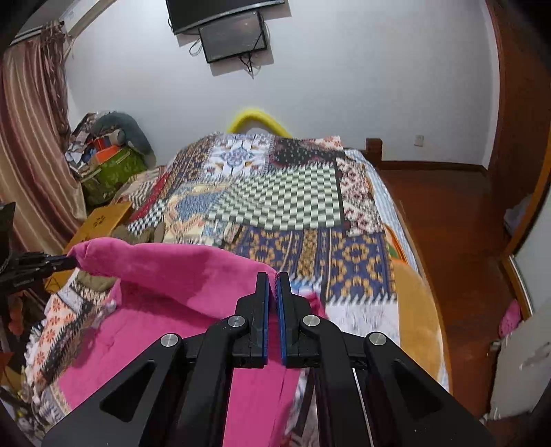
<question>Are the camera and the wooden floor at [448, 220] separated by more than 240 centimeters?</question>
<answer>Nope</answer>
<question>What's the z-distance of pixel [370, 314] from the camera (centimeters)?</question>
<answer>Estimated at 22.9 centimeters.</answer>
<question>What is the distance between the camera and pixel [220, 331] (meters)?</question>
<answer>About 0.071 meters.</answer>
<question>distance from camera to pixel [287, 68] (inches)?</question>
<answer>41.6 inches.</answer>
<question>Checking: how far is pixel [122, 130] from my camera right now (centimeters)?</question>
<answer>The depth is 123.8 centimeters.</answer>
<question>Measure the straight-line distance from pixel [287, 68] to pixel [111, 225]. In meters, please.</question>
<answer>approx 1.294 meters</answer>
